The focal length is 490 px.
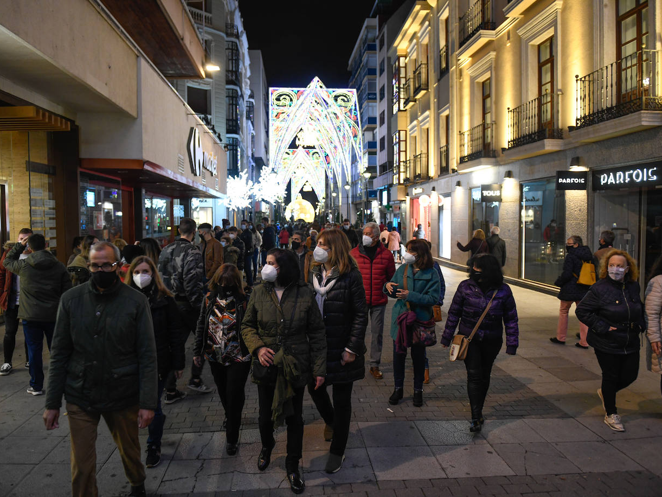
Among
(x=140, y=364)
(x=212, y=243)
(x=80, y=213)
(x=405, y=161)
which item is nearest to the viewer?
(x=140, y=364)

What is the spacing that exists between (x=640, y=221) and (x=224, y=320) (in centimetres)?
969

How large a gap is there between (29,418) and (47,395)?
2402 mm

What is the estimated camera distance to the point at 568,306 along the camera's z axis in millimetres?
7949

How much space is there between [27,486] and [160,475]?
95 cm

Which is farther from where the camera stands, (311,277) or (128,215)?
(128,215)

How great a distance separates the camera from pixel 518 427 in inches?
190

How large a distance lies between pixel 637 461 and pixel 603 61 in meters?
9.47

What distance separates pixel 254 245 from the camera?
17332 mm

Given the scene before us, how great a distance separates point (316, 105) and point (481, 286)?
46136 millimetres

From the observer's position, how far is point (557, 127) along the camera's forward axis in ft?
41.3

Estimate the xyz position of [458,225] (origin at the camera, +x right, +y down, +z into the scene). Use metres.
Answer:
(5.31, -0.94, 20.70)

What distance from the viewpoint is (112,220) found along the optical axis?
13.7 m

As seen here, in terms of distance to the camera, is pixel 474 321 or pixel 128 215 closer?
pixel 474 321

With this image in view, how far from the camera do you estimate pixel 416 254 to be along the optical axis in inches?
211

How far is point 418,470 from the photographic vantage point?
398 cm

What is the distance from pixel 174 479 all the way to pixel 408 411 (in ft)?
8.13

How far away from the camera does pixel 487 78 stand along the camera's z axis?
17628 mm

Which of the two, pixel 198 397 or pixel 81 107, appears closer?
pixel 198 397

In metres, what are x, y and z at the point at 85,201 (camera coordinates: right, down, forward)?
(-5.77, -1.12, 11.55)

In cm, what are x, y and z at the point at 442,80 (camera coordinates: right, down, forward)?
(499, -757, 2232)

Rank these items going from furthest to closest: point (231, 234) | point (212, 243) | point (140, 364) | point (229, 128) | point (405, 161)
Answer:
point (229, 128), point (405, 161), point (231, 234), point (212, 243), point (140, 364)

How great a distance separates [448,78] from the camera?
2118cm
